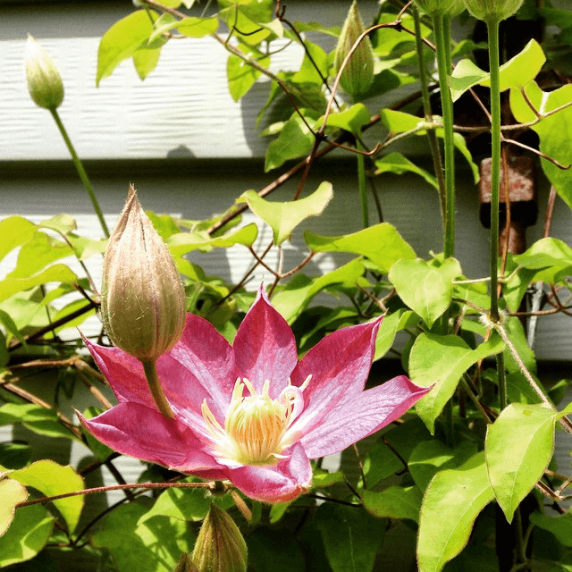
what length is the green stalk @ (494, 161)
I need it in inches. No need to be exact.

5 inches.

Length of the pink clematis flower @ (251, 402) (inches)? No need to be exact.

5 inches.

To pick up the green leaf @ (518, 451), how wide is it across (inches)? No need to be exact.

1 inch.

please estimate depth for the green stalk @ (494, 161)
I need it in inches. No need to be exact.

15 inches.

